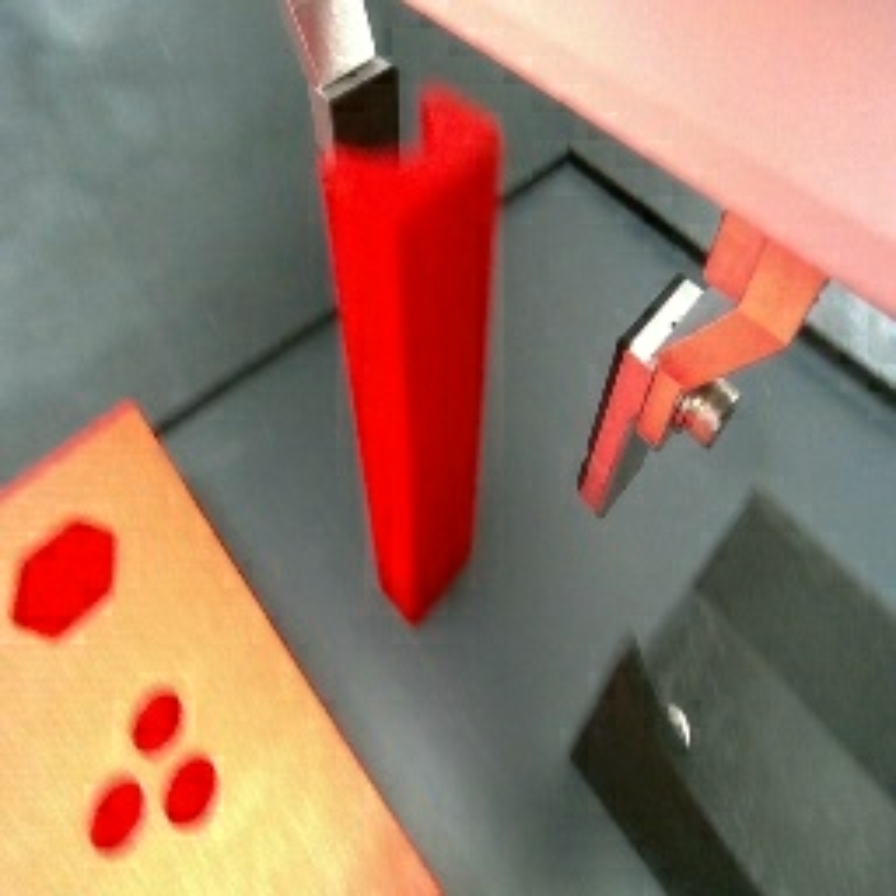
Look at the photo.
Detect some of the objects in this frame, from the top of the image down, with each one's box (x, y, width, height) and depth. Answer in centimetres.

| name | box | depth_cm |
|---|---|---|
| orange board with holes | [0, 406, 438, 490] | 16.4 |
| black metal bracket | [574, 497, 322, 399] | 19.9 |

